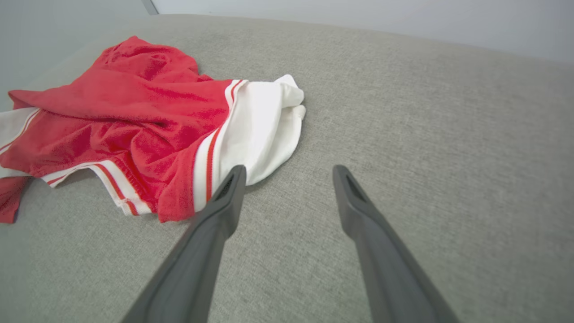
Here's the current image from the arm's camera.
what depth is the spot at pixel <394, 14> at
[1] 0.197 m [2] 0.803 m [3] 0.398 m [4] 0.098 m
[3]
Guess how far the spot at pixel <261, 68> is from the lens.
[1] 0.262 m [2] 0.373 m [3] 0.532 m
[1]
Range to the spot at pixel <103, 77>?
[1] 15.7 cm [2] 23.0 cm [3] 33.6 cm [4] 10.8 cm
[2]
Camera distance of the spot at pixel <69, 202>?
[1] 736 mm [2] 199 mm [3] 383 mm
[2]
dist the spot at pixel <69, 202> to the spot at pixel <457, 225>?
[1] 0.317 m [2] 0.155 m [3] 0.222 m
[1]
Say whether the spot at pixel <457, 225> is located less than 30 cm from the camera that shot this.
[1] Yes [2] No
[1]
